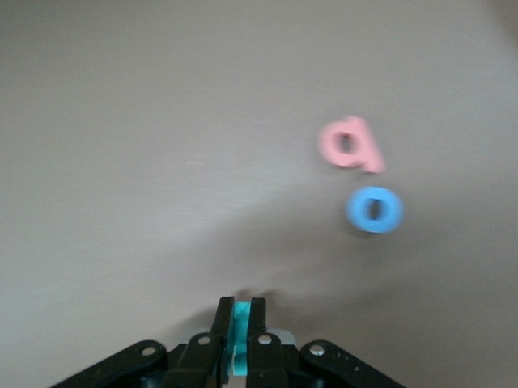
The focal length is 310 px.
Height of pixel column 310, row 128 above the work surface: 0 centimeters.
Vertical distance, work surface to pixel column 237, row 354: 3 centimeters.
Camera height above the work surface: 18 centimeters.
